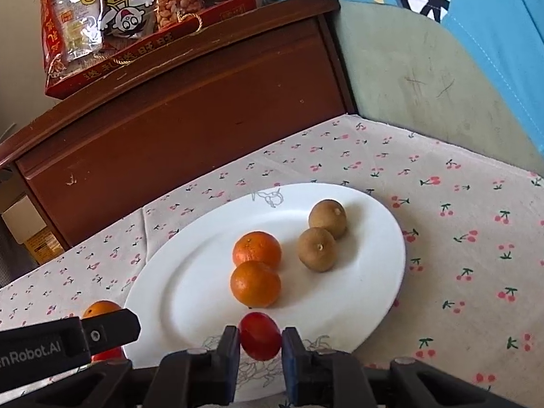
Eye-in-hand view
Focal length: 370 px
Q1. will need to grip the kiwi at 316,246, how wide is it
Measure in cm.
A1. My estimate is 2.5 centimeters.

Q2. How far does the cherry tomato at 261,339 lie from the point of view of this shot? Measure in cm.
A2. That's 13.6 centimeters.

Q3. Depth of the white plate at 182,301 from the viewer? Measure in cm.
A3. Approximately 26.0 centimeters.

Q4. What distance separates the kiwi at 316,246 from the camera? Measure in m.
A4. Around 0.223 meters.

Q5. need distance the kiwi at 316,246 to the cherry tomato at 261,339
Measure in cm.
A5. Close to 10.1 centimeters.

